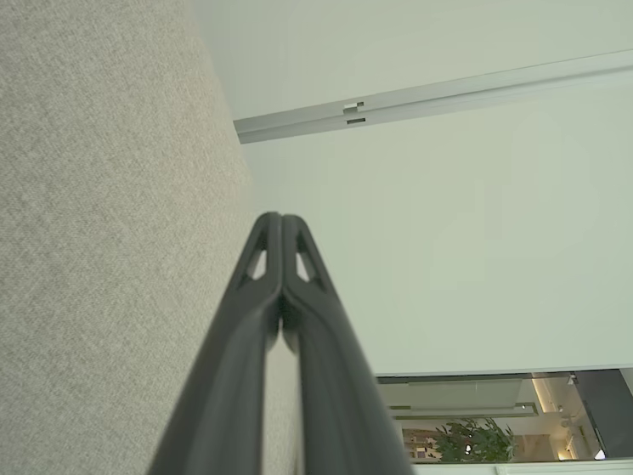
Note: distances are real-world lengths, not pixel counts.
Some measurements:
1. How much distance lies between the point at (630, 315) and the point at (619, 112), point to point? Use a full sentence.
The direct distance between the point at (630, 315) and the point at (619, 112) works out to 622 mm.
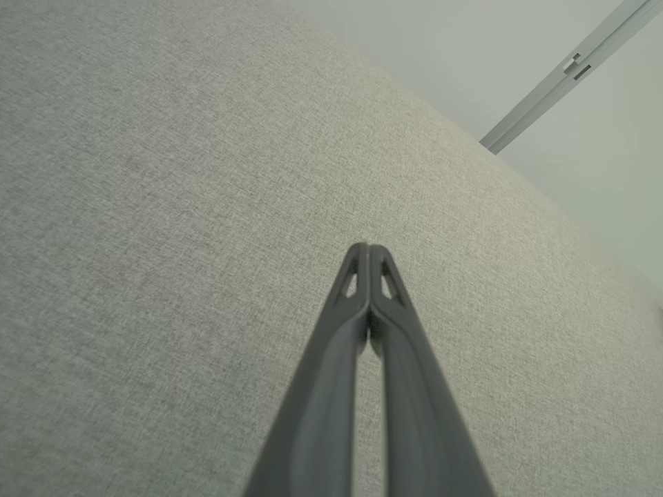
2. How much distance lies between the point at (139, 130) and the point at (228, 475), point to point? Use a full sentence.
The direct distance between the point at (139, 130) and the point at (228, 475) works out to 168 mm.
